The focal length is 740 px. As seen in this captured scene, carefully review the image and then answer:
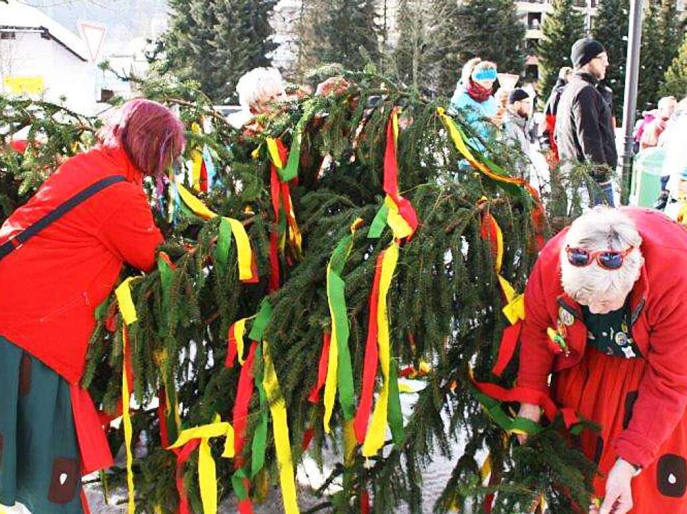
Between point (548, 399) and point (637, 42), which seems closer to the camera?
point (548, 399)

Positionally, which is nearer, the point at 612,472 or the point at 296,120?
the point at 612,472

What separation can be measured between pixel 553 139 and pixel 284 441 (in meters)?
4.44

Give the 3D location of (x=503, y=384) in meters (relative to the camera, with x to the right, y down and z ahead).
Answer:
(0.56, 0.45, 2.57)

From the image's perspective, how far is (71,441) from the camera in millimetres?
2537

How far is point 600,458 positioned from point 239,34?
29726 mm

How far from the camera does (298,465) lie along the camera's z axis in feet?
8.82

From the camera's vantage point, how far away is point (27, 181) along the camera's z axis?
2998 millimetres

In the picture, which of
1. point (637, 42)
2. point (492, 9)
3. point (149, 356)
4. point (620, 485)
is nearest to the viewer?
point (620, 485)

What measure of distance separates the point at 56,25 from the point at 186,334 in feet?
85.3

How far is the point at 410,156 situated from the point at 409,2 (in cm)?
2920

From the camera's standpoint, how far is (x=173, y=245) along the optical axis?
259cm

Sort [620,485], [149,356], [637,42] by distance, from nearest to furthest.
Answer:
[620,485] < [149,356] < [637,42]

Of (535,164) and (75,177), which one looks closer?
(75,177)

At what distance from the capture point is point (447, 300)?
2.38 m

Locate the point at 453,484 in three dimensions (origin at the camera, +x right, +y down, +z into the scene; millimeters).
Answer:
(390, 811, 2615)

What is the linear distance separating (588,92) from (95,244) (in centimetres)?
395

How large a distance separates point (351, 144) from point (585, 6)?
40901mm

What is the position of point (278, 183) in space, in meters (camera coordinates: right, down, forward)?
(-0.25, -0.28, 2.84)

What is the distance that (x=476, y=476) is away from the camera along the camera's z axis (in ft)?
8.23

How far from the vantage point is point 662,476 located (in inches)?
85.7

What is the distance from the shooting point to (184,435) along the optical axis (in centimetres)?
259

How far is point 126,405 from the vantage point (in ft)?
8.48
